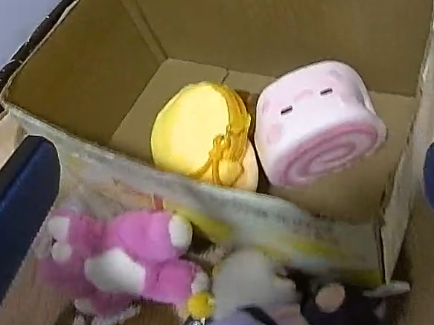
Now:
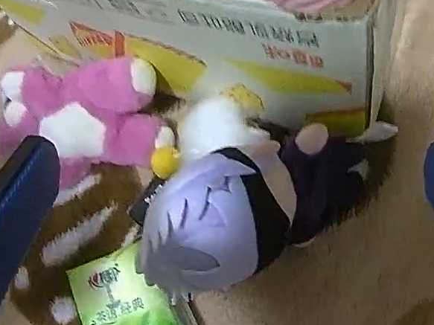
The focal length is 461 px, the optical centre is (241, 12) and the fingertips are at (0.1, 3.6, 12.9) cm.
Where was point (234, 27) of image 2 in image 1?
[259, 213]
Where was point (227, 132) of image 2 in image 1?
[255, 286]
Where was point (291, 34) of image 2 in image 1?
[309, 224]
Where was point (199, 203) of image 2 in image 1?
out of view
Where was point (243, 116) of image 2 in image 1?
[271, 267]
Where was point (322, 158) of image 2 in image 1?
[340, 312]
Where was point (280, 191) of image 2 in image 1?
out of view
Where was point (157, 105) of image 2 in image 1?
[194, 249]
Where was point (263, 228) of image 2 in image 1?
out of view
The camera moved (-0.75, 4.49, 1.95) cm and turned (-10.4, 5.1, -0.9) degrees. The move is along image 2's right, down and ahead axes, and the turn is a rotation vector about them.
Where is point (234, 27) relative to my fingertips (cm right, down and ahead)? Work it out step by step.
Same point in image 1: (259, 213)
Lens distortion: too large to triangulate
Estimated depth ≈ 17.1 cm
Right of the camera = (x − centre x) × depth / focal length = (234 − 241) × 17.1 / 461 = -0.3 cm
Down from the camera = (y − centre y) × depth / focal length = (27 − 12) × 17.1 / 461 = 0.6 cm
Offset = (right, down, depth) − fingertips = (-0.3, 0.6, 17.1) − (0.1, 3.6, 12.9) = (-0.4, -3.0, 4.2) cm
If I closed now, would that point be between the fingertips? no
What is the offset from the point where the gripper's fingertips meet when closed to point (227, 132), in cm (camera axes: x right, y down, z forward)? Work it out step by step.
Same point in image 1: (255, 286)
Lens distortion: too large to triangulate
Estimated depth ≈ 21.0 cm
Right of the camera = (x − centre x) × depth / focal length = (227 − 241) × 21.0 / 461 = -0.6 cm
Down from the camera = (y − centre y) × depth / focal length = (132 − 12) × 21.0 / 461 = 5.5 cm
Offset = (right, down, depth) − fingertips = (-0.6, 5.5, 21.0) − (0.1, 3.6, 12.9) = (-0.7, 1.9, 8.1) cm
If I closed now, would that point be between the fingertips? no
